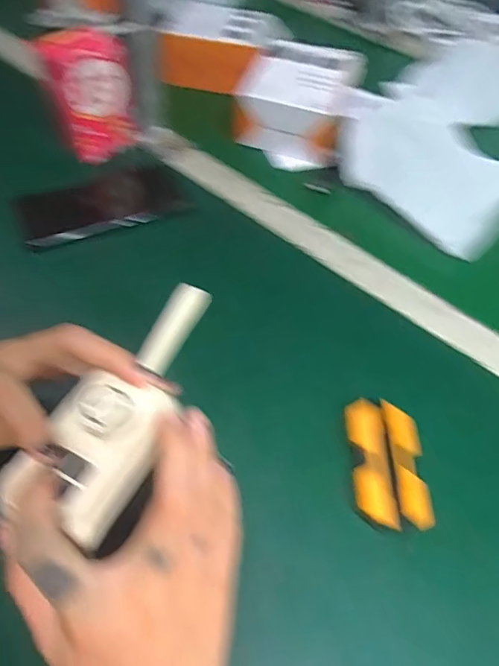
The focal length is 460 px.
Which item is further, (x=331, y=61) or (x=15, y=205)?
(x=15, y=205)

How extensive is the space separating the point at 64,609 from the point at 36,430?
0.073 m

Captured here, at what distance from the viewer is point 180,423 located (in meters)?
0.221

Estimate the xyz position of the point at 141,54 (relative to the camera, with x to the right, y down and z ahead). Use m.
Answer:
(-0.109, -0.282, 0.463)

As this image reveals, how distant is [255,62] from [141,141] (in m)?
0.166

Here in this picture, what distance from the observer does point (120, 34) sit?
16.40 inches

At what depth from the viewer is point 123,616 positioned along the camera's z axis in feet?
0.584

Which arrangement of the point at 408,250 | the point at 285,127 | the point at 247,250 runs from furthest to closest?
the point at 408,250 > the point at 285,127 > the point at 247,250

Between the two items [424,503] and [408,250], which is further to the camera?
[408,250]

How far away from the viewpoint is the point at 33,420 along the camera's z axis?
0.669 ft

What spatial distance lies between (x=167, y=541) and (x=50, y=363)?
0.396 ft

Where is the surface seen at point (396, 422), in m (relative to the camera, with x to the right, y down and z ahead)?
(0.100, 0.060, 0.310)

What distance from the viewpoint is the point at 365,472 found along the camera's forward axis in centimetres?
29.3

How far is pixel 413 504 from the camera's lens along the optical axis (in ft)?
0.930

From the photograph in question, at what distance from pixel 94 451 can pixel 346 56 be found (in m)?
0.500

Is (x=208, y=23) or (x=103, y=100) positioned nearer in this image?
(x=103, y=100)

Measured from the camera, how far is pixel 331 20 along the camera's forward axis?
2.375 feet

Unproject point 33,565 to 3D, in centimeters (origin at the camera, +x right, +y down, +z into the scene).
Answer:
(-8.1, 8.6, 17.0)

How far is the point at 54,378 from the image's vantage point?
0.278 metres

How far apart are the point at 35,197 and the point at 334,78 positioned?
0.372 metres

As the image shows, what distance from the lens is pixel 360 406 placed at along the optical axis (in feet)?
1.040

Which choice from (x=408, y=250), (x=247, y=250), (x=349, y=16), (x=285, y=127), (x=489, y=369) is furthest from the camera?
(x=349, y=16)

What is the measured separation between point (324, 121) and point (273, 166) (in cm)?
7.0
